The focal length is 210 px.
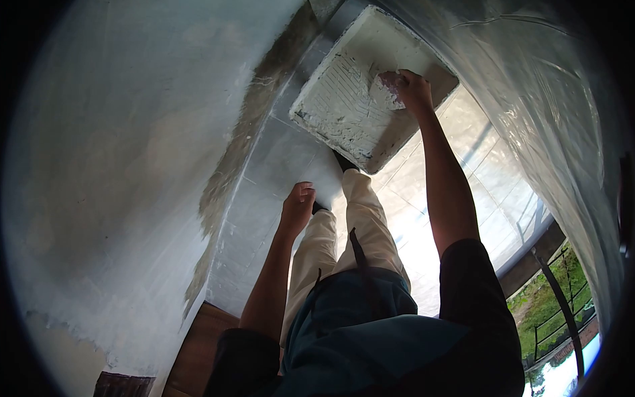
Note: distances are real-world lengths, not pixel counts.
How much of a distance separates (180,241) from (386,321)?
0.714 meters

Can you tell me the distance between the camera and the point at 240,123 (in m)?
0.644

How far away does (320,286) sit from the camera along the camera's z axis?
46.8 cm

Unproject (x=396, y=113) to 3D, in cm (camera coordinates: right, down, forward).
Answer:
(19.6, -21.2, 45.5)

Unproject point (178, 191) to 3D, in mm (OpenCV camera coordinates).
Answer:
(-350, -19, 433)

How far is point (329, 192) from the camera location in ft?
3.719

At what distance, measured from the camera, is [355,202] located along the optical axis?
73.0 centimetres

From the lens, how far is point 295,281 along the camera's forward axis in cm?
67.2

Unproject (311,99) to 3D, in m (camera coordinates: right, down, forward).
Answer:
(-0.015, -0.246, 0.468)

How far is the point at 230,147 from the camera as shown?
0.696 m

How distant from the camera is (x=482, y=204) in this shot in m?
1.021

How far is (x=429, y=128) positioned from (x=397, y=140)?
17.4 cm

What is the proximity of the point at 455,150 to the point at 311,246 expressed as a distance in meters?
0.901

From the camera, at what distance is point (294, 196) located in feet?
1.429

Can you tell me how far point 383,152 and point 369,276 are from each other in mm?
314

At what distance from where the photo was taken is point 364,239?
0.548 m

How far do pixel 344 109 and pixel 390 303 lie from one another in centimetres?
45.6

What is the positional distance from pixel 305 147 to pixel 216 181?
0.475 meters
